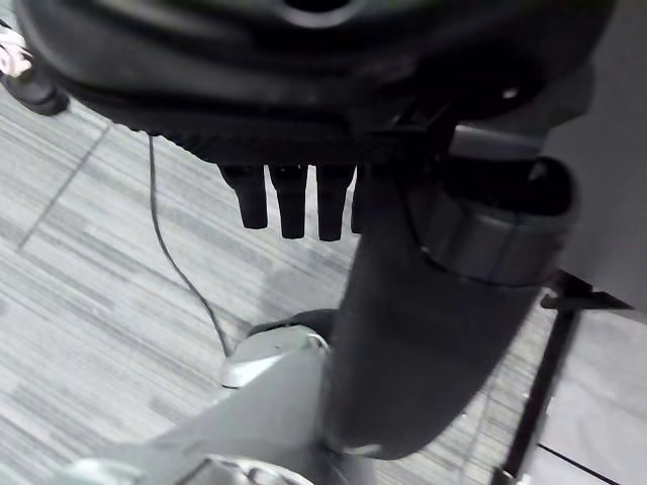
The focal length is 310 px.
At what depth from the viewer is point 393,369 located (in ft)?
0.29

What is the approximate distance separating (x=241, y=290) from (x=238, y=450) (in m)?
0.50

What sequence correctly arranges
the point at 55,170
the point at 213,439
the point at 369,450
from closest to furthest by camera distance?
the point at 369,450 < the point at 213,439 < the point at 55,170

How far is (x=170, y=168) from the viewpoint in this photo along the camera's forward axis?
655mm

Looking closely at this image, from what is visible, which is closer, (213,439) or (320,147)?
(320,147)

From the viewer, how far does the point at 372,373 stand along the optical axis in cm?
9.1

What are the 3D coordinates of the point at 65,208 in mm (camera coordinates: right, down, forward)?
(-566, -95, 638)

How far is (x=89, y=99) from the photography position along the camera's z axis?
0.172ft

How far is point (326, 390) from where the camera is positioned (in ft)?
0.37

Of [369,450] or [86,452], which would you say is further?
[86,452]

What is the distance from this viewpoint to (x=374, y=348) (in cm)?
8.6

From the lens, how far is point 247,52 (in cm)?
4.4

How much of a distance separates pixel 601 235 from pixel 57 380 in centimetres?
90.6

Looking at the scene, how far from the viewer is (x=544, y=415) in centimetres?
58.2

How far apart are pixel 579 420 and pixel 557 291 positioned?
0.815ft

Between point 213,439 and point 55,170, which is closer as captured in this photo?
point 213,439

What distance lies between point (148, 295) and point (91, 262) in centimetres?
13.6

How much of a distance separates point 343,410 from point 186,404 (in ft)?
2.00

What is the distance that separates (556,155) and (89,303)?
78.6 cm

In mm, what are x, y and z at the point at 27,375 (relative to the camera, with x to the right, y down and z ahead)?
(-602, 237, 589)

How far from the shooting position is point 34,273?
0.62 m

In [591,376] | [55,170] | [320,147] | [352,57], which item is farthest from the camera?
[55,170]

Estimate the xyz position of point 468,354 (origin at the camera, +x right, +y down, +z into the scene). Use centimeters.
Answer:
(3.4, 2.6, 7.9)
